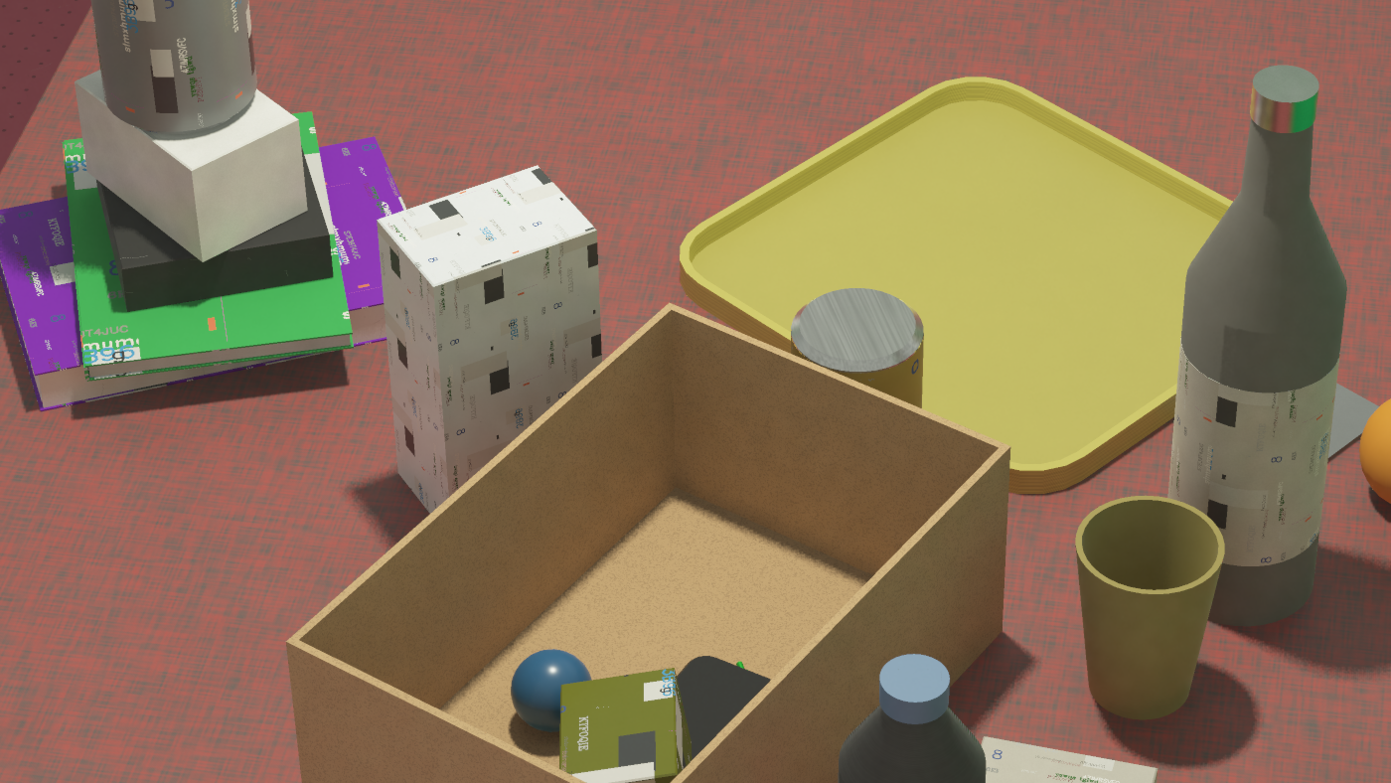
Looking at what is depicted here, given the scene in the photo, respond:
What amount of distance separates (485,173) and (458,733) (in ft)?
1.939

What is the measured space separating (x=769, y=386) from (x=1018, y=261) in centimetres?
28.0

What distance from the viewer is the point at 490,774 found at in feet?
5.625

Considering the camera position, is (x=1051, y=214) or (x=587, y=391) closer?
(x=587, y=391)

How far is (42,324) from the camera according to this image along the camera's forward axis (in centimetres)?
208.9

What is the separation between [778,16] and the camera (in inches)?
92.68

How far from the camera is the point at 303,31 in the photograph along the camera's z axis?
92.51 inches

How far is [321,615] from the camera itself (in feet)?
5.797

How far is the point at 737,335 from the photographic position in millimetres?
1921

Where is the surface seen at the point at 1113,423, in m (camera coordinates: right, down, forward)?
(0.220, 0.017, 2.046)

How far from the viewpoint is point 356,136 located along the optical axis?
226.4cm

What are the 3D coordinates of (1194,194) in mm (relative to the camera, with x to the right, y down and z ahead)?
(282, -111, 2187)

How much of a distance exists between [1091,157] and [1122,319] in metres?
0.151

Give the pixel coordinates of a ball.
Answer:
(544,687)

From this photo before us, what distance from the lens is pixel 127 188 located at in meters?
2.094

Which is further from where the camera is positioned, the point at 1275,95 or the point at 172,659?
the point at 172,659

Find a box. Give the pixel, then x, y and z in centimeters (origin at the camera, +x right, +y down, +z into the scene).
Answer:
(484, 322), at (-10.4, -3.4, 191.0)

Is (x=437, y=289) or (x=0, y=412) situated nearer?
(x=437, y=289)

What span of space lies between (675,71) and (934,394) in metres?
0.341
